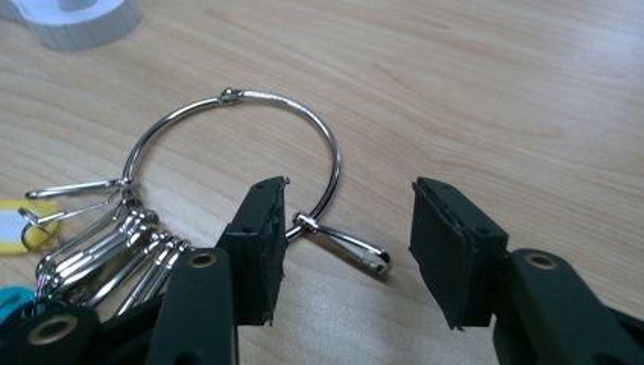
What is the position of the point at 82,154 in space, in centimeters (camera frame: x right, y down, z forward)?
(-10.6, -1.2, 14.6)

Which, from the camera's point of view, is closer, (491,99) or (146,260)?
(146,260)

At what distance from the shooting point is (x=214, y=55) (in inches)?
7.30

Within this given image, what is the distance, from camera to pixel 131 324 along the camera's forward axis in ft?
0.192

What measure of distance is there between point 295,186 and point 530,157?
10.6cm

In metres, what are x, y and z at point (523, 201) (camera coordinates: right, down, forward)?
(0.083, 0.008, 0.135)

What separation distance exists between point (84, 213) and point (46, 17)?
0.128m

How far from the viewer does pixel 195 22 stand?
0.671 ft

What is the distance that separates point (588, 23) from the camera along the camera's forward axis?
0.685ft

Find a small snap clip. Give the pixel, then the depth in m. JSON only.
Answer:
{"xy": [342, 244], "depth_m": 0.122}

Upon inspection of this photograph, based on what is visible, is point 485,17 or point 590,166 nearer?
point 590,166

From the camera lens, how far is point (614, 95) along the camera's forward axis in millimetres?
171

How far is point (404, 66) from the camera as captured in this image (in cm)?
18.2

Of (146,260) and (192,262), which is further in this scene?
(146,260)

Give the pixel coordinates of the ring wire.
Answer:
(228, 120)

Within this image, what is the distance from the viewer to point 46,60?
7.18 inches

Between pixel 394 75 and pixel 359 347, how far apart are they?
0.135m

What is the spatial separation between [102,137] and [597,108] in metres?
0.242

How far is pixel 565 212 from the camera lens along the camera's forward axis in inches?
5.21
